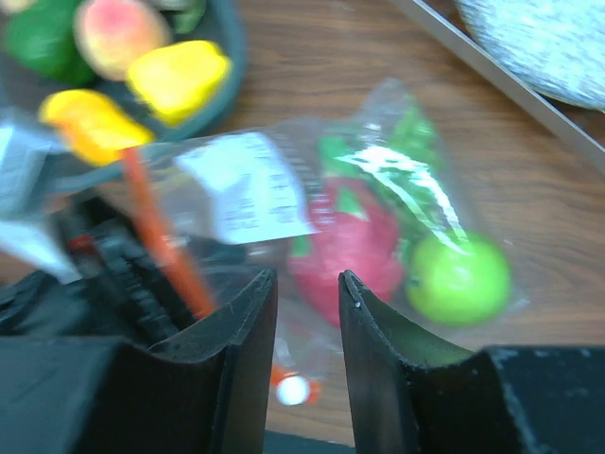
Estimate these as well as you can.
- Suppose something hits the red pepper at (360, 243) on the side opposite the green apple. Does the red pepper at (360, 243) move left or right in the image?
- right
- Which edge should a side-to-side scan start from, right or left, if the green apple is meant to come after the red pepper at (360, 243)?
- left
